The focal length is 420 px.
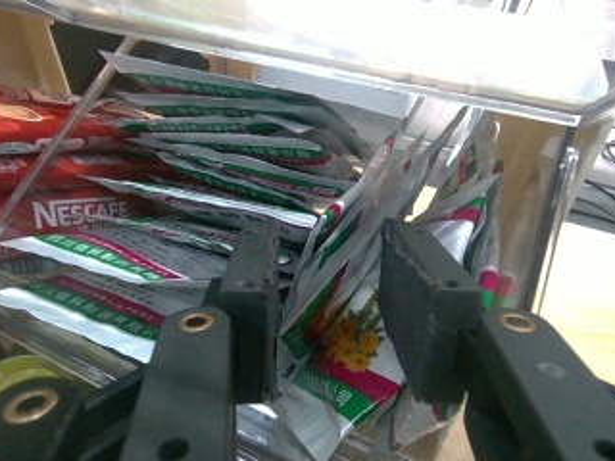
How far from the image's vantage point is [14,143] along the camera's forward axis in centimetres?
11.2

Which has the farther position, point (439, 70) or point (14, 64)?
point (14, 64)

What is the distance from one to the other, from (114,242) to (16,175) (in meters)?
0.032

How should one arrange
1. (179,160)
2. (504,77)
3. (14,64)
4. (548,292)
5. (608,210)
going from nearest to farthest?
(504,77) < (179,160) < (14,64) < (548,292) < (608,210)

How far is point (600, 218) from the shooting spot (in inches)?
61.07

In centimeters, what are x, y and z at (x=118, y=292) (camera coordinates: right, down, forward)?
(-5.3, 1.7, 11.5)

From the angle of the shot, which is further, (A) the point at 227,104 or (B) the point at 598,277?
(B) the point at 598,277

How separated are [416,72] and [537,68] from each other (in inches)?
1.20

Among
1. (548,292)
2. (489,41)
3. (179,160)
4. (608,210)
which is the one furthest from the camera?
(608,210)

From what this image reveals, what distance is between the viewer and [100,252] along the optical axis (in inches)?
4.48

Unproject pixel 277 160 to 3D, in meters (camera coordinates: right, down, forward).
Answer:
(-0.009, -0.022, 0.130)

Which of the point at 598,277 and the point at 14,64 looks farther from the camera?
the point at 598,277

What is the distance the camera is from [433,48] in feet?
0.358

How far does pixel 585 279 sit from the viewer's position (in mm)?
394

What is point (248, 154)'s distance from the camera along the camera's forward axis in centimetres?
13.2

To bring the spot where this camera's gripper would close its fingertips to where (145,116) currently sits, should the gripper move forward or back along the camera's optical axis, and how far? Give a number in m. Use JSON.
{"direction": "forward", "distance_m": 0.023}

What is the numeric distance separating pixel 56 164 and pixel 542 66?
0.137 m

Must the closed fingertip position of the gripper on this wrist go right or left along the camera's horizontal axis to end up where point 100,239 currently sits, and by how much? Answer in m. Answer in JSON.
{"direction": "left", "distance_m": 0.066}

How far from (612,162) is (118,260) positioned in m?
2.159

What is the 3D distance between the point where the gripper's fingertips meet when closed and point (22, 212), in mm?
89

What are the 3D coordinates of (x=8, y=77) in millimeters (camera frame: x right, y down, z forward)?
(-164, -84, 223)

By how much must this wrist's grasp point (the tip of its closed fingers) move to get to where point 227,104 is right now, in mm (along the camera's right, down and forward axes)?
(-29, -43, 10)

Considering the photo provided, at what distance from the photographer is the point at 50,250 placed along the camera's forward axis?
0.370 feet

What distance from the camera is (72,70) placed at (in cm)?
24.5

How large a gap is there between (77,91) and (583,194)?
183.7 cm

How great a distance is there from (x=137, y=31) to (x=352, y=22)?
0.067 metres

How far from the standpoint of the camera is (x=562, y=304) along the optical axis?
37.1 cm
